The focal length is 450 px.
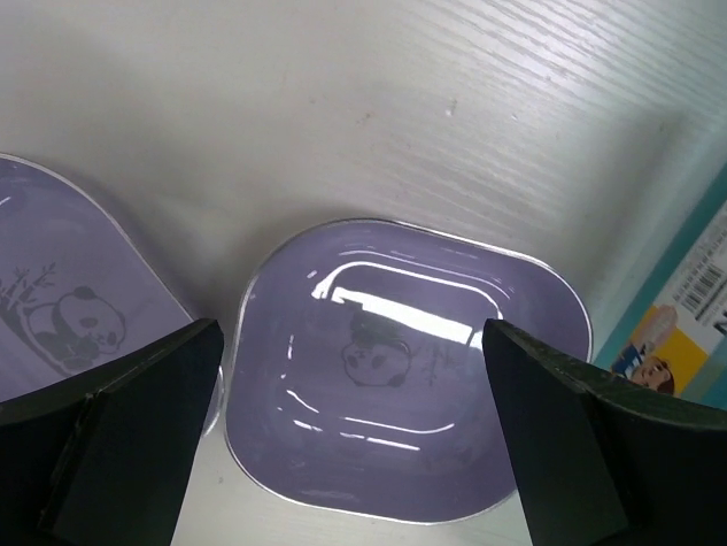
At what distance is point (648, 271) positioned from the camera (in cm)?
20.5

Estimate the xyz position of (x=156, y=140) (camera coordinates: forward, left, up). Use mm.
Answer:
(183, 84, 54)

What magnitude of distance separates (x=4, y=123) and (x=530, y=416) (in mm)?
219

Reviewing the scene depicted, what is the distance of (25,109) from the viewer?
17.8 centimetres

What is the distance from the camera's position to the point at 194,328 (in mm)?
133

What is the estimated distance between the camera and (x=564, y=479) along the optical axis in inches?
3.57

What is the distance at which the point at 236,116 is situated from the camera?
0.590 ft

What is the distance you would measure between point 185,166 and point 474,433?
18.8 centimetres

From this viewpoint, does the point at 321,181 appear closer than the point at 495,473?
Yes

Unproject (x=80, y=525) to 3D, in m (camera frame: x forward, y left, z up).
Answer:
(0.078, 0.050, -0.045)

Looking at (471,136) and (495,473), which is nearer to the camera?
(471,136)

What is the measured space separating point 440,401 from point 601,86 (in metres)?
0.159

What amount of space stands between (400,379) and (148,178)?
147 millimetres

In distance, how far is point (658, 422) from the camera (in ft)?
0.206

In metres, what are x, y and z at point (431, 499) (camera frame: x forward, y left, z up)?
(0.222, -0.034, -0.114)

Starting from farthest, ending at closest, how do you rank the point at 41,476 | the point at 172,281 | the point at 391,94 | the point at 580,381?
the point at 172,281
the point at 391,94
the point at 580,381
the point at 41,476

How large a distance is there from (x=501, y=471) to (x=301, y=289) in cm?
13.2

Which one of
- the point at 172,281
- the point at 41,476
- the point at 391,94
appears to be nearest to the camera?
the point at 41,476

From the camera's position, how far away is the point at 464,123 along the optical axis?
18.2 cm

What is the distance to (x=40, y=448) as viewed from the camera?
6.9cm

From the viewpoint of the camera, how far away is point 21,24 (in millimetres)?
168

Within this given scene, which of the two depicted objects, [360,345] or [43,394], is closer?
[43,394]

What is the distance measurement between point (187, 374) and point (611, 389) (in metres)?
0.104
